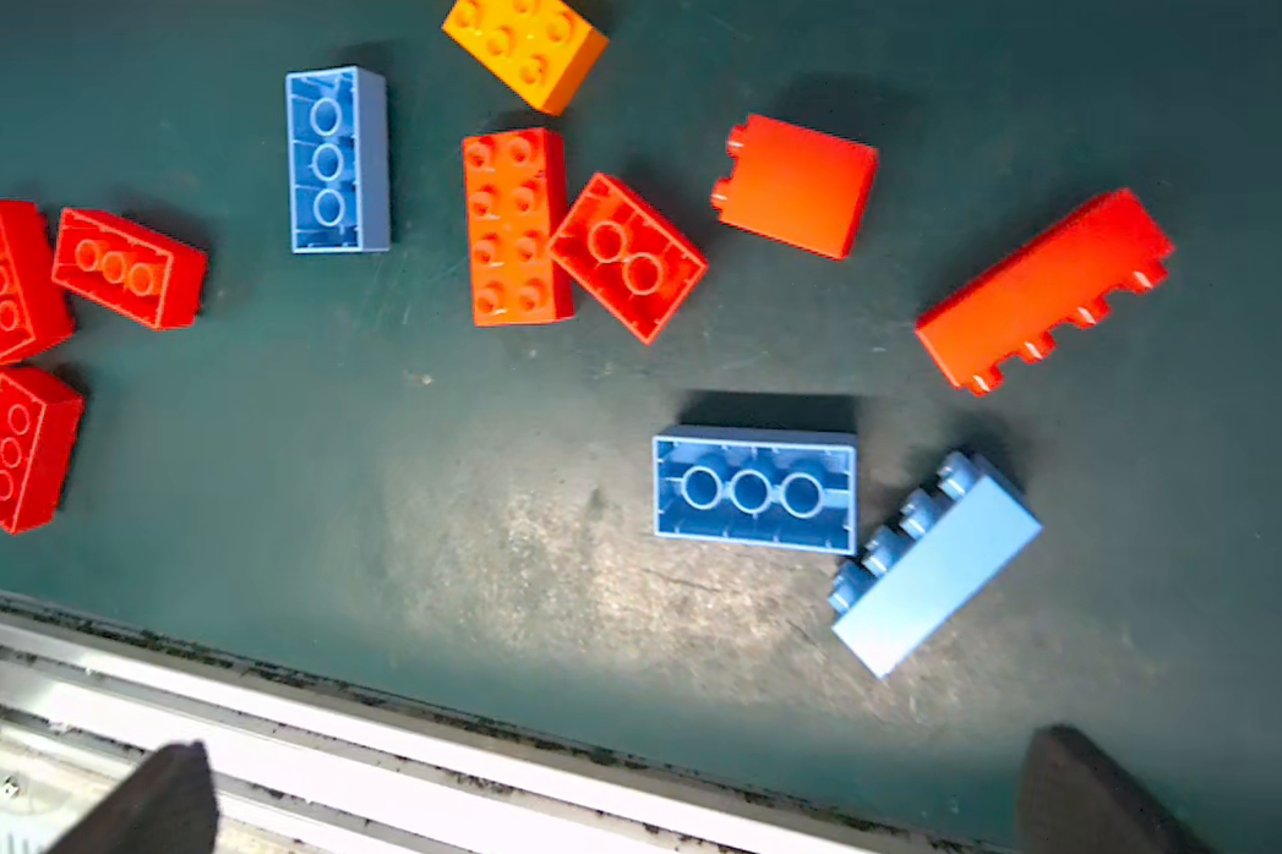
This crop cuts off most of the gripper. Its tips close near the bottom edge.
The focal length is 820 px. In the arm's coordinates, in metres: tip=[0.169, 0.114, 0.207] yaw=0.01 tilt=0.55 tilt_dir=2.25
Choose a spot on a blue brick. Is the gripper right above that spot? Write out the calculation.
Blue brick: at (928, 562)
Where the gripper would land: (777, 459)
Gap right in the image ≈ 0.045 m
Gap up in the image ≈ -0.021 m
Image right, in the arm's axes = (cos(yaw), sin(yaw)) = (cos(0.01), sin(0.01)) = (1.000, 0.010)
Image up, in the arm's axes = (-sin(yaw), cos(yaw)) = (-0.010, 1.000)
Move = gap right × image right + gap up × image up = 0.045 × (1.000, 0.010) + (-0.021) × (-0.010, 1.000) = (0.045, -0.021) m
New position = tip + move = (0.169, 0.114) + (0.045, -0.021) = (0.214, 0.093) m
Length of the move = √(0.045² + (-0.021)²) = 0.050 m
Lined up (within 0.02 m)? 0.050 ≥ 0.02, so no
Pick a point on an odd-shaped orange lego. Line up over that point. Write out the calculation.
Odd-shaped orange lego: at (512, 21)
Where the gripper would land: (777, 459)
Gap right in the image ≈ -0.091 m
Gap up in the image ≈ 0.138 m
Image right, in the arm's axes = (cos(yaw), sin(yaw)) = (cos(0.01), sin(0.01)) = (1.000, 0.010)
Image up, in the arm's axes = (-sin(yaw), cos(yaw)) = (-0.010, 1.000)
Move = gap right × image right + gap up × image up = -0.091 × (1.000, 0.010) + 0.138 × (-0.010, 1.000) = (-0.092, 0.137) m
New position = tip + move = (0.169, 0.114) + (-0.092, 0.137) = (0.077, 0.251) m
Length of the move = √((-0.092)² + 0.137²) = 0.165 m
Lined up before moving (within 0.02 m)? 0.165 ≥ 0.02, so no
